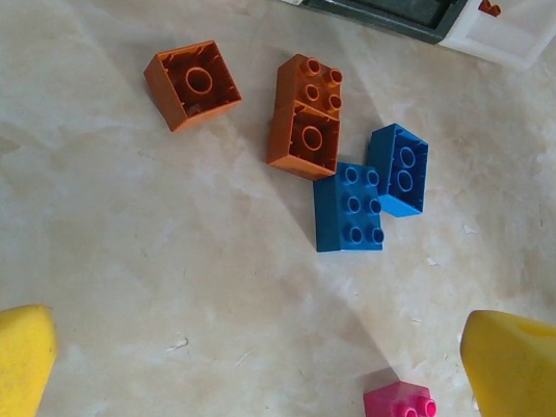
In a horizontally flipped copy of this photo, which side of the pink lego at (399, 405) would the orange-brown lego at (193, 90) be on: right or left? right
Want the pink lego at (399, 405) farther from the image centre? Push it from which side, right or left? left
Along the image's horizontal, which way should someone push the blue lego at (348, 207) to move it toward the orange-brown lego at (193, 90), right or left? left
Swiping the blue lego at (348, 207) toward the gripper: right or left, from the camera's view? left
